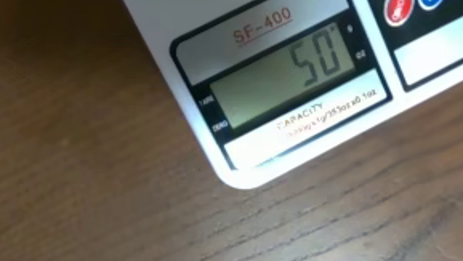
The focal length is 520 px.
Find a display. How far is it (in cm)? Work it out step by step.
Pixel: (311, 63)
Endpoints: (221, 106), (347, 46)
Apparent span = √((347 − 221)² + (106 − 46)²) = 140 px
Physical span ≈ 5.1 cm
Depth = focal length × physical span ÷ apparent span = 520 × 5.1 ÷ 140 = 18.9 cm
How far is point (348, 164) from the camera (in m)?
0.218
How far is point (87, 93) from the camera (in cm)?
20.0
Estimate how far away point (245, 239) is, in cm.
21.5
